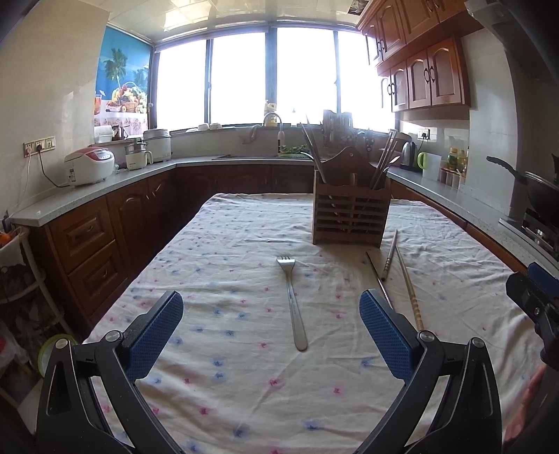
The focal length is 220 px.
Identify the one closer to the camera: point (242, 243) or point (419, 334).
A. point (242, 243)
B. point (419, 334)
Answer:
B
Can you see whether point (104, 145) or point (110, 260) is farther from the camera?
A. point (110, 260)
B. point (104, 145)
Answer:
B
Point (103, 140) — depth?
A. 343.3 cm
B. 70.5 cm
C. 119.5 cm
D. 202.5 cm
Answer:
C
